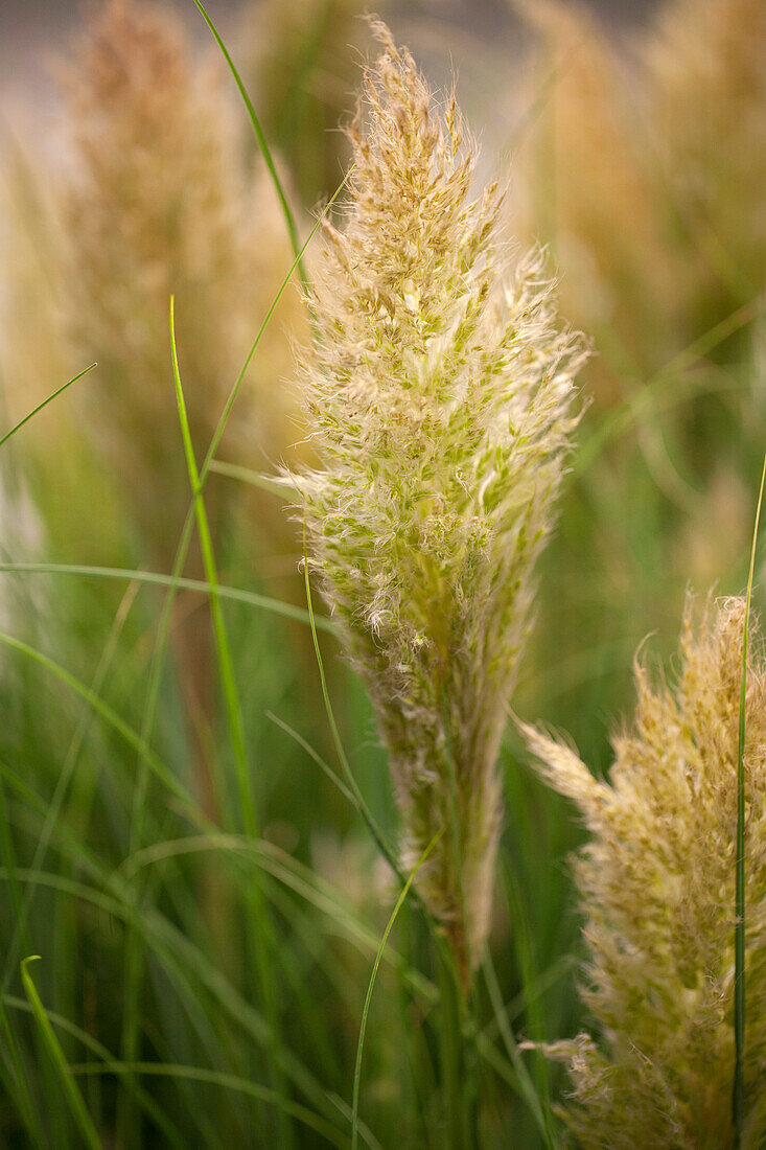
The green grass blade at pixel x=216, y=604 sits 0.451 m from the camera.
